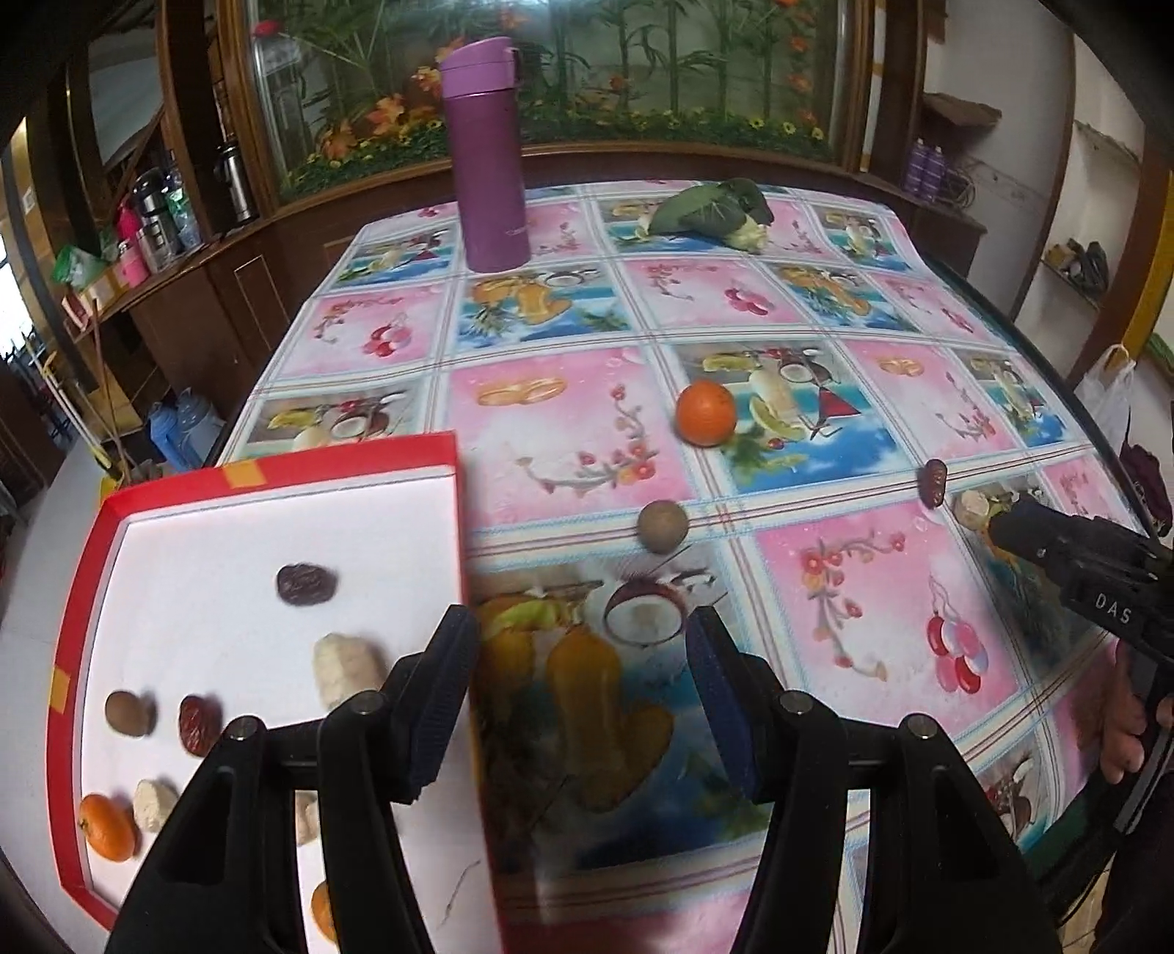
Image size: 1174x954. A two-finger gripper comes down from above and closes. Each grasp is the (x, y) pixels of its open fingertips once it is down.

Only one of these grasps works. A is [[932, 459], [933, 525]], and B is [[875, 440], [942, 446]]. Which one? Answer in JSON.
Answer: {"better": "A", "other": "misses"}

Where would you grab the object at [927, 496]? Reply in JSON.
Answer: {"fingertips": [[906, 478], [953, 499]]}

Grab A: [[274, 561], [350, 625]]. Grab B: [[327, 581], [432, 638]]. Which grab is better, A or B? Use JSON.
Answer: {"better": "A", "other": "finger_hits_object"}

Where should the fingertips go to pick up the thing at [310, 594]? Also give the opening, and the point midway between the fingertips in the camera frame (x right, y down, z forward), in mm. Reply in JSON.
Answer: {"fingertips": [[305, 629], [312, 557]], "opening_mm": 37, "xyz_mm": [-123, 42, 173]}

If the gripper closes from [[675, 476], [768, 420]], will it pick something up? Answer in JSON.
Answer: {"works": false, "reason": "slips"}

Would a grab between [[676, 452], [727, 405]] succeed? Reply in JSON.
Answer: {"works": true}

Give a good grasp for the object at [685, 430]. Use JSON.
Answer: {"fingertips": [[653, 416], [751, 440]]}

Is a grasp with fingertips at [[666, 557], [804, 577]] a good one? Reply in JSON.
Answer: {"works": false, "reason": "finger_hits_object"}

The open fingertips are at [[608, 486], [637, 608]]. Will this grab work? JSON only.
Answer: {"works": false, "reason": "slips"}

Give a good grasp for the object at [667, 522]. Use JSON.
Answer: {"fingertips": [[643, 481], [676, 602]]}

